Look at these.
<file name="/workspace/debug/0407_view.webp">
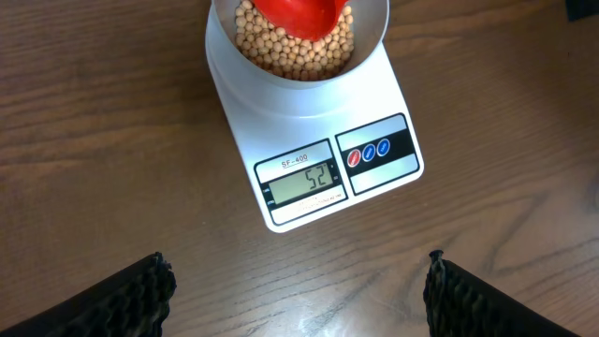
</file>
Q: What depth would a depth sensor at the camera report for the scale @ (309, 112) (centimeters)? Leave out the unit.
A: 25.0
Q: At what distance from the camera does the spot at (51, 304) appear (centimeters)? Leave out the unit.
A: 23.4
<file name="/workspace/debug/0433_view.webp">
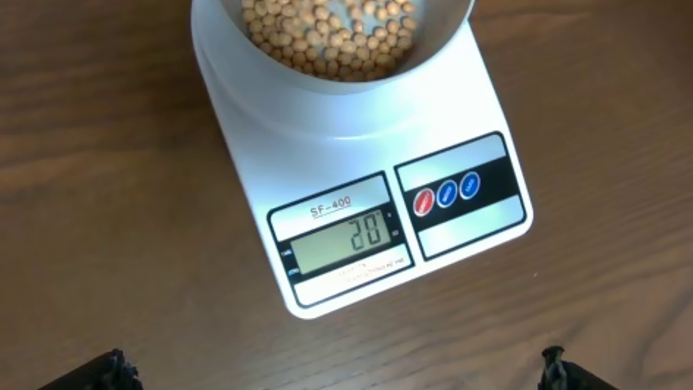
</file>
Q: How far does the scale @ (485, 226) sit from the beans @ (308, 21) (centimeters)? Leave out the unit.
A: 14.6
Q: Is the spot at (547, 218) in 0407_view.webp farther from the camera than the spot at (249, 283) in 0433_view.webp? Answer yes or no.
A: yes
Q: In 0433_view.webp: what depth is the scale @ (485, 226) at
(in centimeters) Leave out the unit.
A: 27.1
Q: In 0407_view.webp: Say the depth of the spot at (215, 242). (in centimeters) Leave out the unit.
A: 25.8
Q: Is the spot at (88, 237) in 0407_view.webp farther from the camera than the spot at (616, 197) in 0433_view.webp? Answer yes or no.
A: no
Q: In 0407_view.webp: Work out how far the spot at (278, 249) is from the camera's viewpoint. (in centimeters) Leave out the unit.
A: 26.6
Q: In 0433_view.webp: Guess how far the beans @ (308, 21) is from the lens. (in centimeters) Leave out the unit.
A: 23.0
